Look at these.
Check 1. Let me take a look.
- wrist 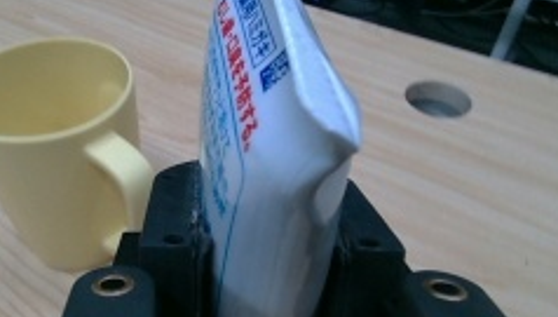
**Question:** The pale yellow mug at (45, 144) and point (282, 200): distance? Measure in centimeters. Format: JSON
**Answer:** {"value_cm": 16.3}

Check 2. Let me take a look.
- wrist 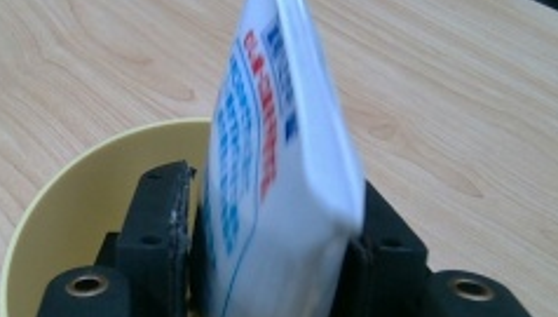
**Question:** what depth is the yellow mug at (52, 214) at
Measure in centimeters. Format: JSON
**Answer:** {"value_cm": 11.8}

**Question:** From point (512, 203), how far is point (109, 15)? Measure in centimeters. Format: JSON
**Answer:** {"value_cm": 26.0}

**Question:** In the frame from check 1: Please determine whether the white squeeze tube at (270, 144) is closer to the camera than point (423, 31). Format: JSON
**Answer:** {"value": true}

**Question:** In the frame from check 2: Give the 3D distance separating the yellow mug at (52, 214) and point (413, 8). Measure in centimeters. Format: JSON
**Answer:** {"value_cm": 30.3}

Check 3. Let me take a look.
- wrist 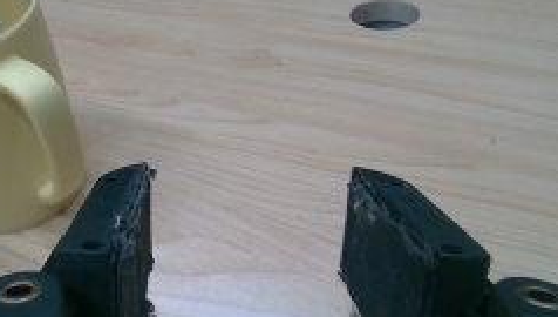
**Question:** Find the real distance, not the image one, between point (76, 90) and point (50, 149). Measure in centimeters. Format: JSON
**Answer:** {"value_cm": 16.7}

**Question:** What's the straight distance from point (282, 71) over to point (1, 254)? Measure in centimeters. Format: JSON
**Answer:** {"value_cm": 20.8}

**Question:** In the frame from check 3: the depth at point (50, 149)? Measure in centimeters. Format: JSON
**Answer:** {"value_cm": 19.4}

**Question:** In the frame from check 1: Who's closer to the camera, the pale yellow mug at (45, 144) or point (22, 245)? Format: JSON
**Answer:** {"value": "pale yellow mug at (45, 144)"}

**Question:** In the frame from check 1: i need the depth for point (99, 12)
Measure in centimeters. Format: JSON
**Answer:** {"value_cm": 49.4}

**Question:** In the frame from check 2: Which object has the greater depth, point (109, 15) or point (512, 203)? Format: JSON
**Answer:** {"value": "point (109, 15)"}

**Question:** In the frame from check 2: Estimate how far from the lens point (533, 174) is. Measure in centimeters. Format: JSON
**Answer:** {"value_cm": 27.0}

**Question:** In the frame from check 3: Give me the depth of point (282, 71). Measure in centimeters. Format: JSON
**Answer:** {"value_cm": 34.9}

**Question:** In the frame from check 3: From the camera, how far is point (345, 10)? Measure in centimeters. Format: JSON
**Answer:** {"value_cm": 40.9}

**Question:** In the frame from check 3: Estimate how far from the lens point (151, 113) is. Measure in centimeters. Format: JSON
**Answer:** {"value_cm": 32.0}

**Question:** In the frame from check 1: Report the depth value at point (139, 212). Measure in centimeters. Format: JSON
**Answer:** {"value_cm": 20.6}

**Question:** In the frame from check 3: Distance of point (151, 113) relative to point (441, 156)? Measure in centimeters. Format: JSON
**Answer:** {"value_cm": 17.2}

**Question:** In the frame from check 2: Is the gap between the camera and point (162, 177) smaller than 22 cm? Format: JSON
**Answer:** {"value": true}

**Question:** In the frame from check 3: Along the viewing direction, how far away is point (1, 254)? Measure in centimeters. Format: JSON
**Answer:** {"value_cm": 23.6}

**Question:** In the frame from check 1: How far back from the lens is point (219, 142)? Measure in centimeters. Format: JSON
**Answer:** {"value_cm": 8.0}

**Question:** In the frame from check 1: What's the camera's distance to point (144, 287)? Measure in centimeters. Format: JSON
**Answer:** {"value_cm": 6.9}

